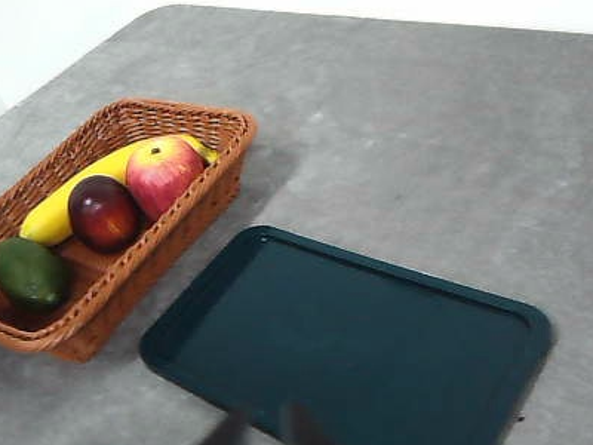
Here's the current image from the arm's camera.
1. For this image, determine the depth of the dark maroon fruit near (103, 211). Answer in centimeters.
56.7 centimeters
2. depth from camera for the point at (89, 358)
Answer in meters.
0.520 meters
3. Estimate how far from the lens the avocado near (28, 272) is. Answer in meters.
0.543 meters
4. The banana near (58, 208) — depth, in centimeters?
60.1 centimeters
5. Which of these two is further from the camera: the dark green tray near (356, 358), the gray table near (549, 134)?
the gray table
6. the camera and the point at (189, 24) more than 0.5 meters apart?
yes
